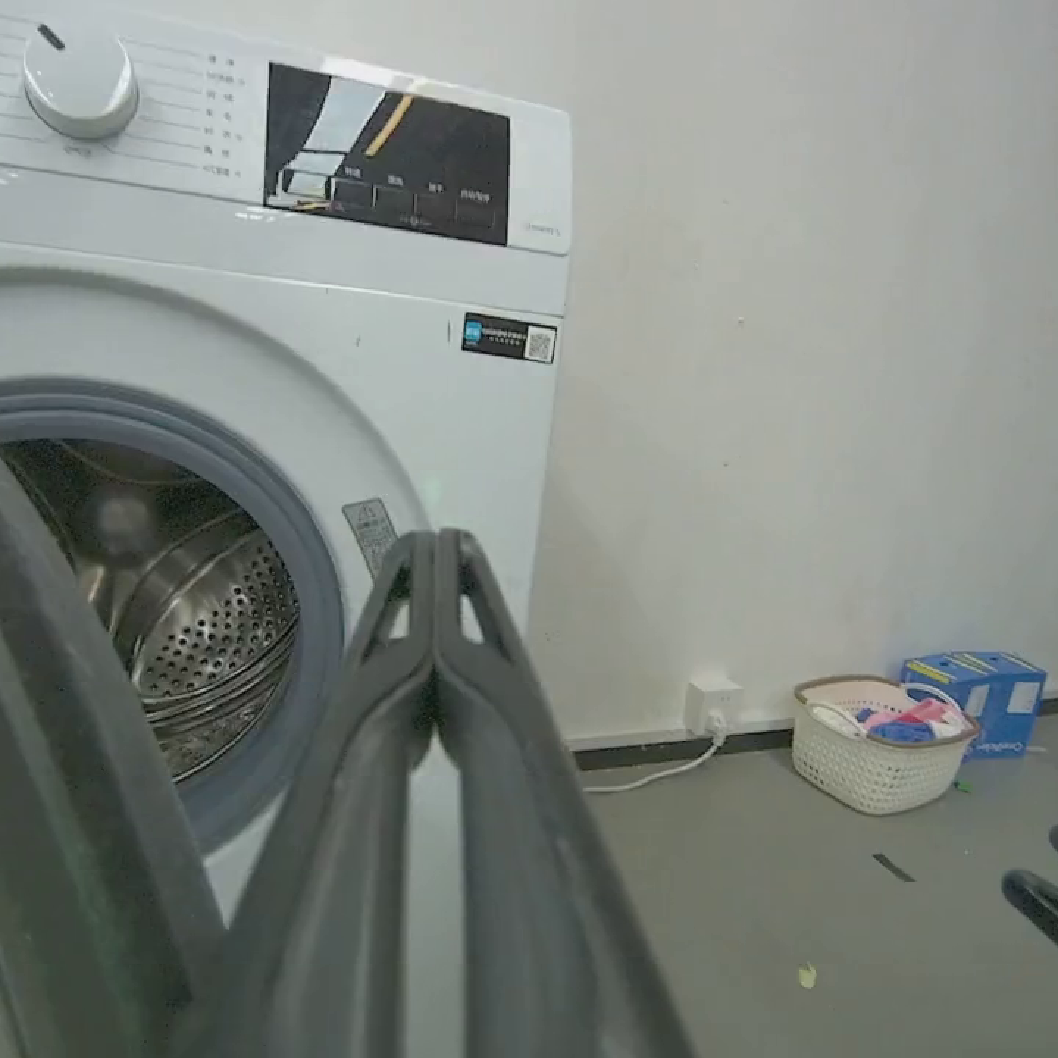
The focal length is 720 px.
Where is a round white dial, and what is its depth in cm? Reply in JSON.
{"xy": [77, 63], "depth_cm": 35.4}
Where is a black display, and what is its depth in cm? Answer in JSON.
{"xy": [382, 156], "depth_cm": 42.1}
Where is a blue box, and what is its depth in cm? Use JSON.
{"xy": [991, 681], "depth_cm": 137.6}
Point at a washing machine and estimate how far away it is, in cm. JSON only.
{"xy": [43, 310], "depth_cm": 38.9}
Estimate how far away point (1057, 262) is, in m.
1.295
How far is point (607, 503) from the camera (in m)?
1.150
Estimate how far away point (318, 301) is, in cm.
42.1
